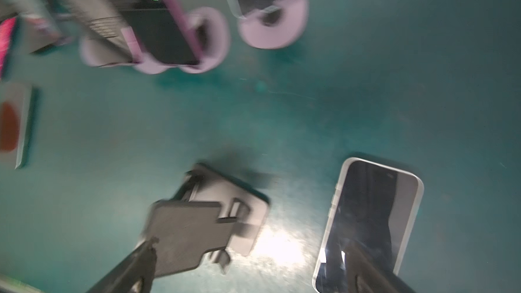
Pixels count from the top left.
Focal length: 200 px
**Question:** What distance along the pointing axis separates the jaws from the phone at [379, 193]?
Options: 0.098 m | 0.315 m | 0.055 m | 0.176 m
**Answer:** 0.098 m

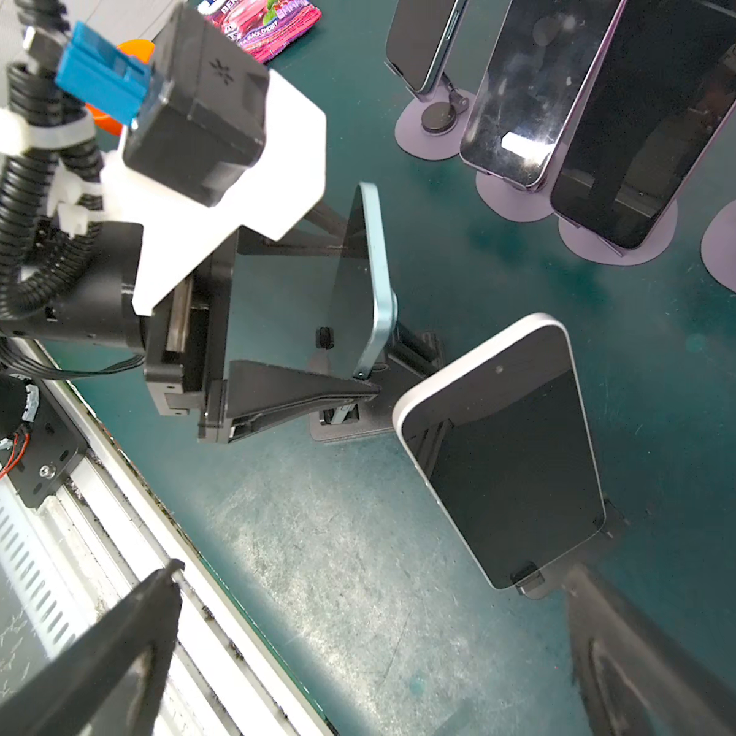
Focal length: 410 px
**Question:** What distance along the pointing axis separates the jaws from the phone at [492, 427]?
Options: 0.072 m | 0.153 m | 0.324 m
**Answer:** 0.072 m

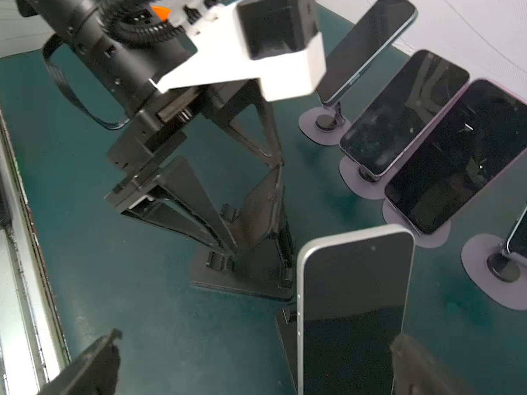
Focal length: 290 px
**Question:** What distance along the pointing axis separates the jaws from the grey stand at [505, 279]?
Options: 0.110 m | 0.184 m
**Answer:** 0.184 m

